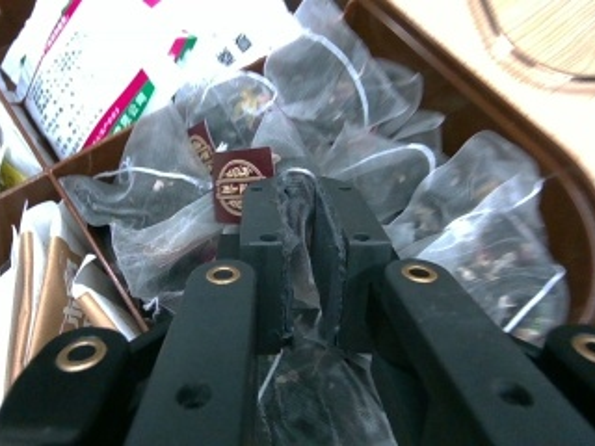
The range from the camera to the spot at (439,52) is 139 mm.
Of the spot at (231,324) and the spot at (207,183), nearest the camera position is the spot at (231,324).
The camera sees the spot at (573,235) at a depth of 123 mm.
